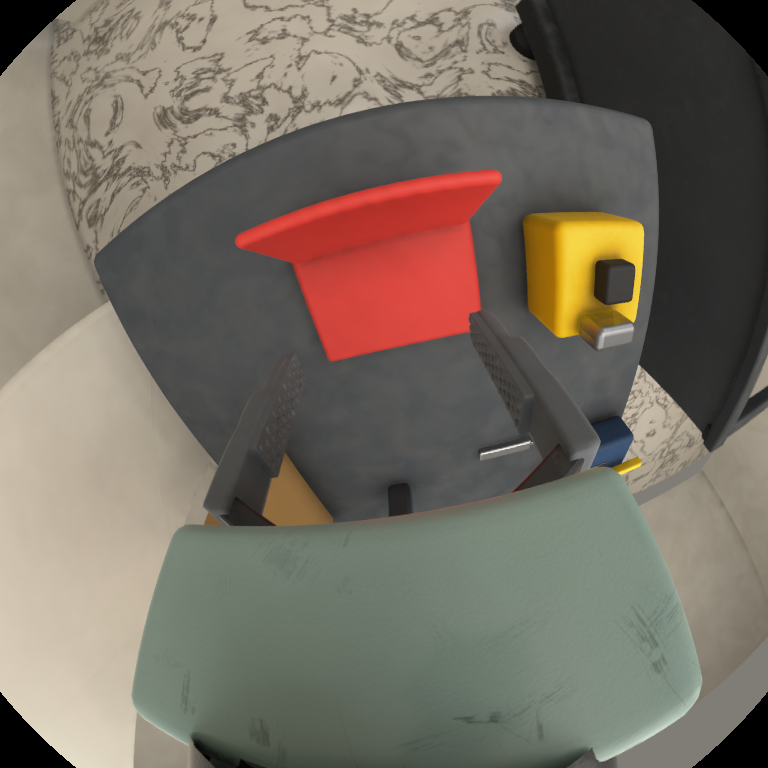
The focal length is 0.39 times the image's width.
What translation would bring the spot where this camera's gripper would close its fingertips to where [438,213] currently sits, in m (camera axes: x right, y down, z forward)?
(0.031, -0.079, 0.013)

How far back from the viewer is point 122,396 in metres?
0.309

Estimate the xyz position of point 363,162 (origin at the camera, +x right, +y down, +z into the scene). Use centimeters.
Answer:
(-1.5, -16.1, 17.3)

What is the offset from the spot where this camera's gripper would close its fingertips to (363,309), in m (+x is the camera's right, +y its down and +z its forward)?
(-0.016, -0.042, 0.097)

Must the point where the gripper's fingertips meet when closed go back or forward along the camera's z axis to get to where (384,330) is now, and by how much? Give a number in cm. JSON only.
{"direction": "forward", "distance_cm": 10.9}

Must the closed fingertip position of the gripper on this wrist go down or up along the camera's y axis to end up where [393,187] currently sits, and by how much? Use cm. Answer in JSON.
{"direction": "up", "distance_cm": 6.7}

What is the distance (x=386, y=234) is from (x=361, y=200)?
69mm

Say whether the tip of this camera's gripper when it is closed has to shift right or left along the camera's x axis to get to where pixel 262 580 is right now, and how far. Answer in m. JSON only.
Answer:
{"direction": "left", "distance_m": 0.018}

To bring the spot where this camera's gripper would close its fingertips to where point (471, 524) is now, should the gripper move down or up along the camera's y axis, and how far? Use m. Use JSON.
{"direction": "down", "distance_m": 0.037}

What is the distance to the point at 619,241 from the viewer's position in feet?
0.481

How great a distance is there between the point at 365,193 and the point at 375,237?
0.232 feet

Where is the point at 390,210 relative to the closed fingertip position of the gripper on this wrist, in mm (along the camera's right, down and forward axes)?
(3, -67, -6)

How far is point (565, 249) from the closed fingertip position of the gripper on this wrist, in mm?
141

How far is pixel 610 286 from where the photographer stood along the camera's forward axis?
150 mm

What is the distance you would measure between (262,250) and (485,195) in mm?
119

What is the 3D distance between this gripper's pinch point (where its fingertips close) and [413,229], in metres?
0.097

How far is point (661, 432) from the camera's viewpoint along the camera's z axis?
1643 millimetres

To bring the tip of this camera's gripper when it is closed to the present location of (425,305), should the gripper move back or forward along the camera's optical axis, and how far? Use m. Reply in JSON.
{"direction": "forward", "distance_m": 0.096}

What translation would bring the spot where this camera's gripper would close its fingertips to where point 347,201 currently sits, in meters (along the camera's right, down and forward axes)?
(-0.015, -0.062, -0.023)

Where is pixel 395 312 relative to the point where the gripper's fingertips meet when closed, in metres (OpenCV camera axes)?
(0.010, -0.040, 0.099)
